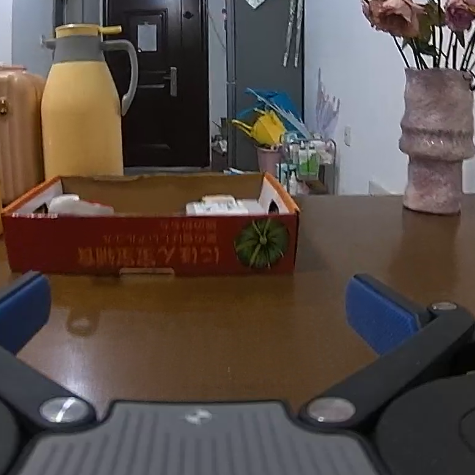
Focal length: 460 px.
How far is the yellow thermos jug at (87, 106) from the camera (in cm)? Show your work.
Actual span ~ 25.9 cm
Edge pixels: (86, 176), (90, 23)
Span in pixels = sqrt((90 - 86)**2 + (176 - 23)**2) = 153 px
Distance = focal length * actual span / span in pixels = 460 * 25.9 / 153 = 77.9 cm
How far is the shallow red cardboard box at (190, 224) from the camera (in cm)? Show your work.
Actual span ~ 33.0 cm
Edge pixels: (2, 224), (299, 224)
Span in pixels = 299 - 2 = 297 px
Distance = focal length * actual span / span in pixels = 460 * 33.0 / 297 = 51.1 cm
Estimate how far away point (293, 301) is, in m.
0.430
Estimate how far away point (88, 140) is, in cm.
73.6
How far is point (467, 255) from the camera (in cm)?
50.8
